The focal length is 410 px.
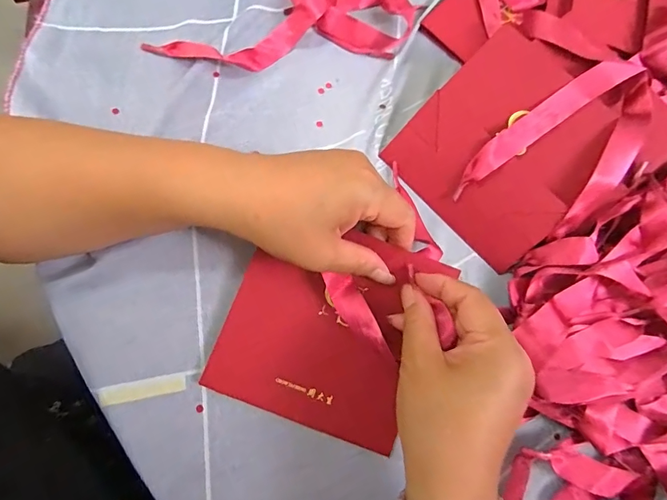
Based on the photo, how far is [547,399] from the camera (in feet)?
0.946

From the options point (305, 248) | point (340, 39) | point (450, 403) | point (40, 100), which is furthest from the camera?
point (340, 39)

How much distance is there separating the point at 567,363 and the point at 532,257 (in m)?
0.079

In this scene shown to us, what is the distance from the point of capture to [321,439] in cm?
28.7

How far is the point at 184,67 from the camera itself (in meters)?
0.348

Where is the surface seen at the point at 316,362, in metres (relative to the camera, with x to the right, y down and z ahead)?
(-0.012, 0.079, 0.290)

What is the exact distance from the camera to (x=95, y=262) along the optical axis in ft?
0.961

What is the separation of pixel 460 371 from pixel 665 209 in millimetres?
210

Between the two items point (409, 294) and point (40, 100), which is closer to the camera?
point (409, 294)

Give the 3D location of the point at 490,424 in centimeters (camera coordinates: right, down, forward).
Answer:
(7.8, 8.6, 20.5)

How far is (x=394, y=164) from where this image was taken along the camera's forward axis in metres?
0.343

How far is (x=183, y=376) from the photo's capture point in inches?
11.34

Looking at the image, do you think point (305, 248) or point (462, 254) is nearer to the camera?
point (305, 248)

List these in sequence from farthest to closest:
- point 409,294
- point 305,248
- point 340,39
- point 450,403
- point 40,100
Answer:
point 340,39
point 40,100
point 409,294
point 305,248
point 450,403

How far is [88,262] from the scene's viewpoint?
0.293 meters

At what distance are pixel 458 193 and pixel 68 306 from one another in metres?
0.297

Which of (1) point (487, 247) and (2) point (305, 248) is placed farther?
(1) point (487, 247)

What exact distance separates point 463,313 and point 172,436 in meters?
0.208

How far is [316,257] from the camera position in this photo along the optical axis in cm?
24.2

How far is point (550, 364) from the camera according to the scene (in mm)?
288

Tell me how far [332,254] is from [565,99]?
219mm

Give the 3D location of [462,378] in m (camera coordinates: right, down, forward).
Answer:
(0.067, 0.067, 0.213)

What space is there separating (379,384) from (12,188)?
26.3 centimetres
